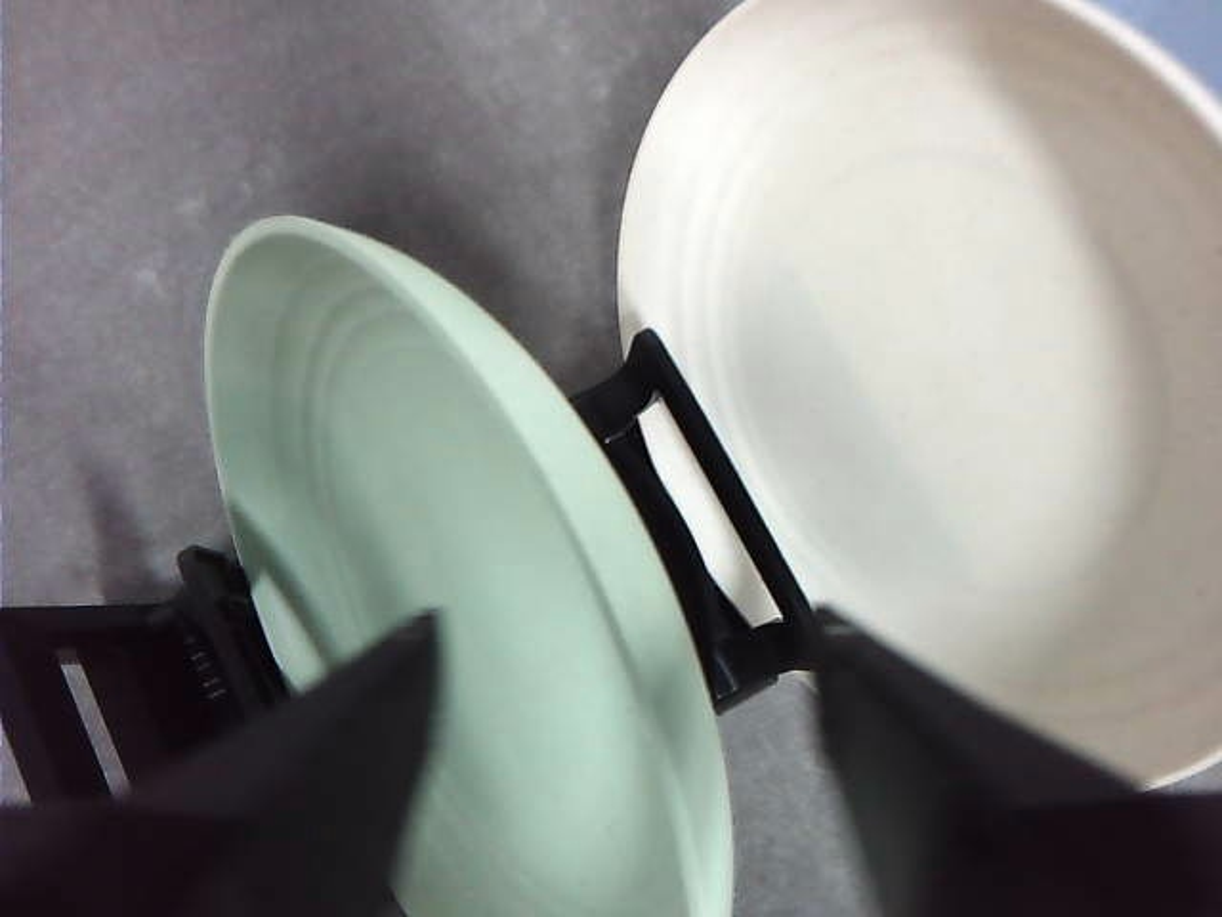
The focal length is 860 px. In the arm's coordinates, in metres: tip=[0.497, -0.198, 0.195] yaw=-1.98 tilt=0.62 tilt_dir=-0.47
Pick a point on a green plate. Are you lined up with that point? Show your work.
Green plate: at (461, 575)
Going straight down, the gripper lands at: (624, 635)
Offset right in the image: about -0.037 m
Offset up in the image: about 0.020 m
Image right, in the arm's axes = (cos(yaw), sin(yaw)) = (cos(-1.98), sin(-1.98)) = (-0.398, -0.917)
Image up, in the arm's axes = (-sin(yaw), cos(yaw)) = (0.917, -0.398)
Move = offset right * image right + offset up * image up = -0.037 * (-0.398, -0.917) + 0.020 * (0.917, -0.398) = (0.033, 0.026) m
New position = tip + move = (0.497, -0.198) + (0.033, 0.026) = (0.530, -0.172) m
Length of the move = sqrt(0.033^2 + 0.026^2) = 0.042 m
Lined up (within 0.02 m)? 0.042 >= 0.02, so no
